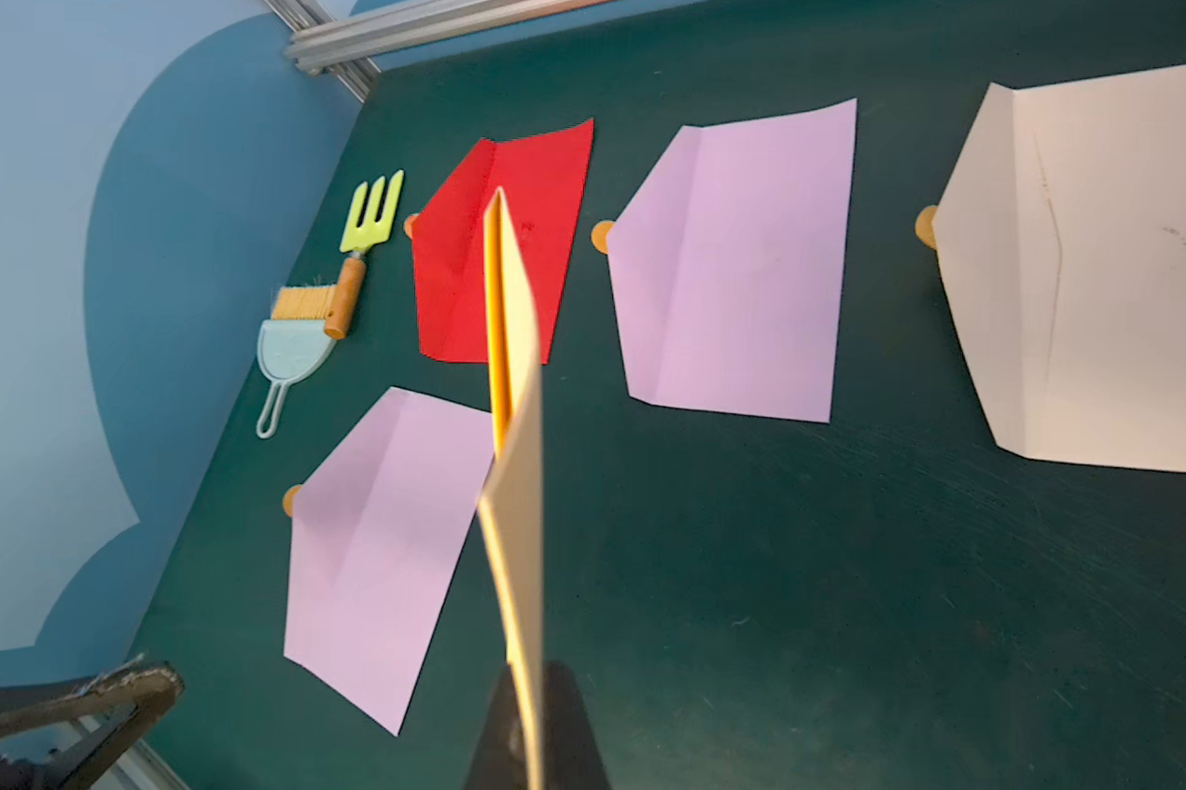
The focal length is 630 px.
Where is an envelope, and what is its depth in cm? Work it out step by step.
Position in the image: (1124, 217)
Edges: (1092, 79), (1175, 470)
Size in the image = √((1175 - 1092)² + (470 - 79)²) = 400 px
Real size ≈ 22.0 cm
Distance from the camera = focal length · real size / size in the image = 630 · 22.0 / 400 = 34.6 cm
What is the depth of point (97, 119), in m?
0.593
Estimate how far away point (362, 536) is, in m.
0.520
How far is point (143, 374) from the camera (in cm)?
64.6
